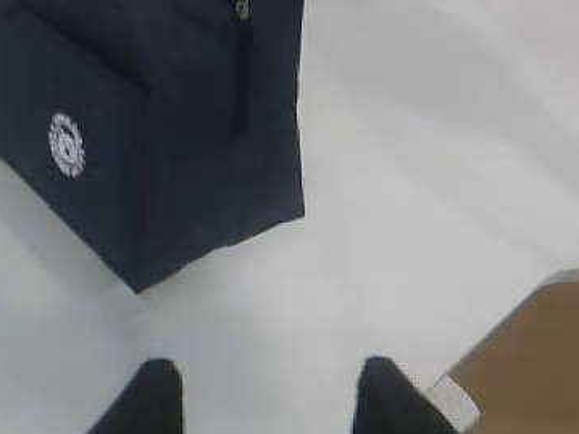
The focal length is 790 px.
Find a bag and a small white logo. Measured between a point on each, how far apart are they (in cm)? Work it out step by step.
Bag: at (121, 79), depth ≈ 37.2 cm
Small white logo: at (65, 136), depth ≈ 43.5 cm
Offset in the image plane ≈ 4.6 cm
Depth offset = 43.5 - 37.2 = 6.3 cm
Total distance = √(offset in the image plane² + depth offset²) = √(4.6² + 6.3²) = 7.8 cm
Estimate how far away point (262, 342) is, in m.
0.487
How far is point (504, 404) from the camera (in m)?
1.356
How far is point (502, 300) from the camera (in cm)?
54.3
